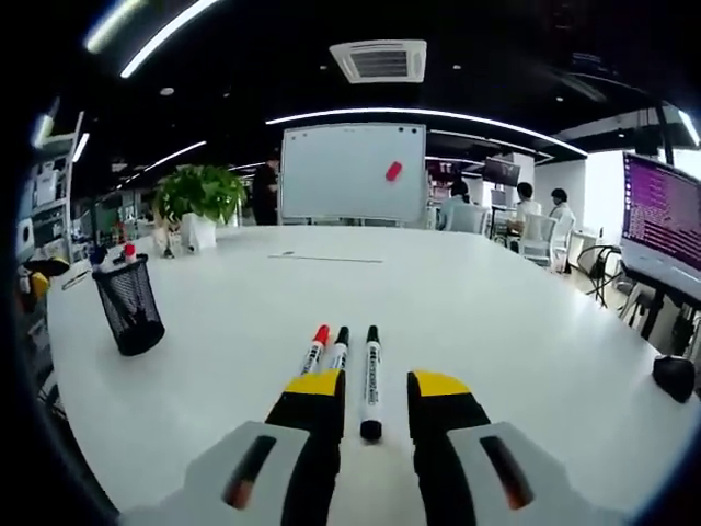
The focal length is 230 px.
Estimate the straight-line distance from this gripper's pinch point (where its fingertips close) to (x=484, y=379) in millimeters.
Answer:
111

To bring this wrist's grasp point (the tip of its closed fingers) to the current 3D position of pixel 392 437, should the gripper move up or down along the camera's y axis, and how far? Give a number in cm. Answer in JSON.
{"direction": "down", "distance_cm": 5.7}

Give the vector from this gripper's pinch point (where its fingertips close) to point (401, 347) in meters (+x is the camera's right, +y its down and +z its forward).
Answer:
(0.023, 0.026, 0.096)

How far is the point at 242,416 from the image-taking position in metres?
0.13

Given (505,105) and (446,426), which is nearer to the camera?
(446,426)

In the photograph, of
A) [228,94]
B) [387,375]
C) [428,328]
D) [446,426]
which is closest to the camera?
[446,426]

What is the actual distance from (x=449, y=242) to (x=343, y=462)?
2.534 feet

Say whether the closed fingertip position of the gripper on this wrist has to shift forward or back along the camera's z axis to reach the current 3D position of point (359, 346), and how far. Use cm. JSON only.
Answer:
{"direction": "forward", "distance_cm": 9.8}

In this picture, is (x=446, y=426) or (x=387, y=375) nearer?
(x=446, y=426)

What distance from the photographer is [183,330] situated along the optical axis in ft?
0.71

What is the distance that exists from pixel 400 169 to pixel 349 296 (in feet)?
3.68

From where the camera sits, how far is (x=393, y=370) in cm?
19.0

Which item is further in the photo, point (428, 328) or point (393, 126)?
point (393, 126)

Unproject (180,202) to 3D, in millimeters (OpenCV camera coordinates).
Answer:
(-578, -203, 517)

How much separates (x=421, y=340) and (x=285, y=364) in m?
0.14

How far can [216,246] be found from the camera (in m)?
0.70

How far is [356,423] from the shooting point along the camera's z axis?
5.28 inches

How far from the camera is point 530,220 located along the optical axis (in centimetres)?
221.6

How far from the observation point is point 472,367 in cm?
18.8

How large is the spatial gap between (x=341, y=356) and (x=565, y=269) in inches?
179.54

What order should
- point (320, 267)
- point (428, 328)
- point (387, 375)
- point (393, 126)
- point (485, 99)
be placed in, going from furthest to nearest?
point (485, 99) > point (393, 126) > point (320, 267) > point (428, 328) > point (387, 375)

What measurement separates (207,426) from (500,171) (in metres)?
3.63

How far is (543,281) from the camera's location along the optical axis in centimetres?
41.0

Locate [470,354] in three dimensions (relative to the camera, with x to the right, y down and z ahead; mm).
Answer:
(105, 88, 208)

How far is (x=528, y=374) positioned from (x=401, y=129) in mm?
1370

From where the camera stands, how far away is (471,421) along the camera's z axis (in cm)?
6.4

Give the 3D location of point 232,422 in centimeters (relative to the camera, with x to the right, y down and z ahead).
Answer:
(-9.8, 11.2, 11.8)
